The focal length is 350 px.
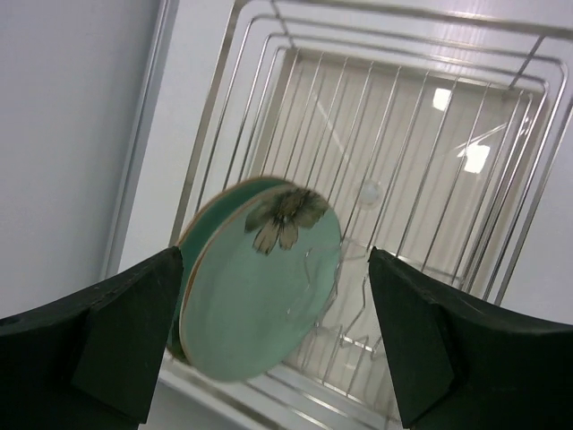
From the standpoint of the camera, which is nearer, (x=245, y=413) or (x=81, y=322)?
(x=81, y=322)

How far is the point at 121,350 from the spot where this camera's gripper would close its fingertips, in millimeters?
68

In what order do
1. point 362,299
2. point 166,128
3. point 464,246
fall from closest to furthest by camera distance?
point 464,246
point 362,299
point 166,128

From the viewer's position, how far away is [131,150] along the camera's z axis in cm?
58.9

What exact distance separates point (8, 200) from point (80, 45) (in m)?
0.235

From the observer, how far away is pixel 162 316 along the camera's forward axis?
0.129 m

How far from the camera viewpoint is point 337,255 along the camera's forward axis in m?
0.405

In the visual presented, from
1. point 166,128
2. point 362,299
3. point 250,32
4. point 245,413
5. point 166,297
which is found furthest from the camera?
point 166,128

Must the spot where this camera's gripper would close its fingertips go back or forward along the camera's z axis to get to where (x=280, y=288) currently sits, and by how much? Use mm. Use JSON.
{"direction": "forward", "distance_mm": 212}

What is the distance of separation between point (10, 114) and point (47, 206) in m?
0.137

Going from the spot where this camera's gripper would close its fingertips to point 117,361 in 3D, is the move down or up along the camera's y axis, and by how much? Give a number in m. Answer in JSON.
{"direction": "down", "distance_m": 0.022}

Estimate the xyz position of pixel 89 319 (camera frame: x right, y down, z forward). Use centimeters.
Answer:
(-4.7, 2.5, 8.2)

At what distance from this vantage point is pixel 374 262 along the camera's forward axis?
14.3 centimetres

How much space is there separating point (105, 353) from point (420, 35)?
45.4cm

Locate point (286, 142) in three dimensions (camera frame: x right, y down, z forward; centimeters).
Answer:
(-0.4, -9.4, 45.7)

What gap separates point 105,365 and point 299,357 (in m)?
0.377

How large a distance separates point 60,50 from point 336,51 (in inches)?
14.58

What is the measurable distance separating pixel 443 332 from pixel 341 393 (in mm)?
381

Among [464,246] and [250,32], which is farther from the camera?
[250,32]

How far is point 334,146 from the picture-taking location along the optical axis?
1.430ft

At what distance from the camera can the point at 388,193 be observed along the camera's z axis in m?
0.412

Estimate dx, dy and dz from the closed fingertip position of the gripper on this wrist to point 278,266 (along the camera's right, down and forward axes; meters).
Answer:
(-0.004, 0.032, 0.199)

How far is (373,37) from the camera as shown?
0.431 metres

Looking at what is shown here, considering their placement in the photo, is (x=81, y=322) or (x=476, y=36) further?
(x=476, y=36)

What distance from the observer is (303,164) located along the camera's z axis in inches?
17.69

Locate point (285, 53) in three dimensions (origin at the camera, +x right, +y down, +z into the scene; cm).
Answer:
(-0.6, -21.8, 47.0)

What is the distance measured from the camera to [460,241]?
0.380 meters
